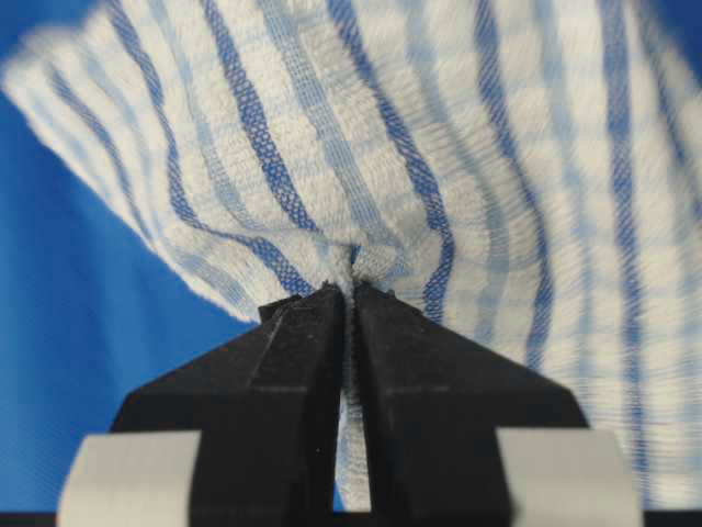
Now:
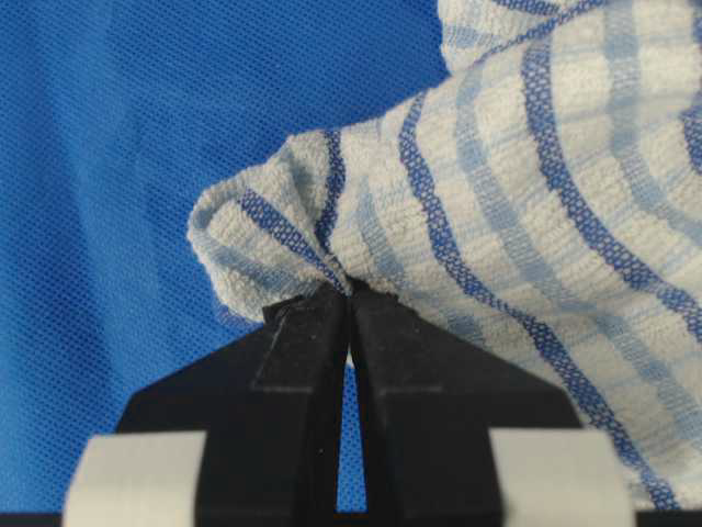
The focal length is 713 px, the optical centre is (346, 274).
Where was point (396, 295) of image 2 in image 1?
moved
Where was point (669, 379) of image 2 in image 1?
out of view
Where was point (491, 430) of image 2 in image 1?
on the gripper
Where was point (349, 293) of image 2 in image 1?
moved
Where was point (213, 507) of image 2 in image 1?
on the gripper
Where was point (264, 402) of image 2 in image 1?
on the gripper
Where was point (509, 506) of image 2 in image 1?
on the gripper
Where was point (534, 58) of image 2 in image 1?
out of view
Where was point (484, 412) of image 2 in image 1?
on the gripper
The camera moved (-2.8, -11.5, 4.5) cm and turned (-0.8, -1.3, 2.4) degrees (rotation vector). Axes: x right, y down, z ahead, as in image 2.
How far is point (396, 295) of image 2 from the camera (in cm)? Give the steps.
Same point in image 1: it moved, so can't triangulate
Estimated depth ≈ 14.2 cm
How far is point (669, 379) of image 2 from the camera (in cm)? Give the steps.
Same point in image 1: out of view, so can't triangulate
Estimated depth ≈ 13.9 cm
